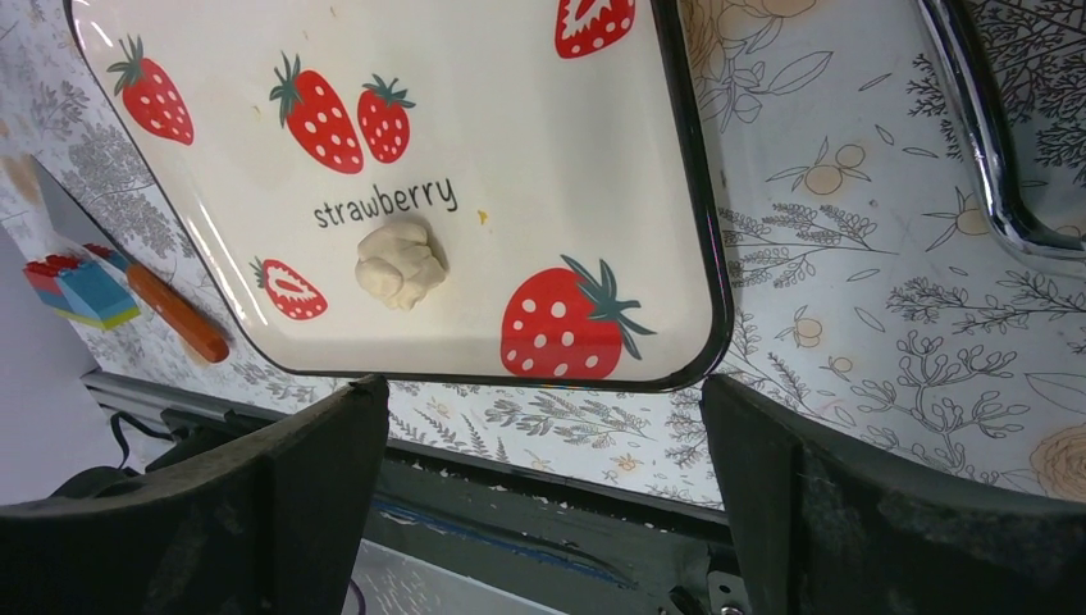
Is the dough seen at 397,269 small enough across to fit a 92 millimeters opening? yes
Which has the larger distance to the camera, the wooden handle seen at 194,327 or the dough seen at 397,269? My answer is the wooden handle.
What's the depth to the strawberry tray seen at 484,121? Estimated at 239 millimeters.
